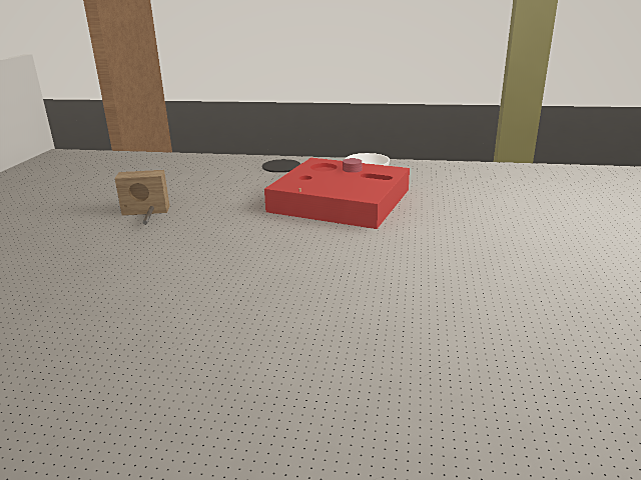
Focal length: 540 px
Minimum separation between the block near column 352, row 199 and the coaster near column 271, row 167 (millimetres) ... 67
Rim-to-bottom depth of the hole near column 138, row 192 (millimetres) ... 13
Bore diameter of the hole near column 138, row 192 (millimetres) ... 36
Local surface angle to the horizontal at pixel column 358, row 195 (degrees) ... 1
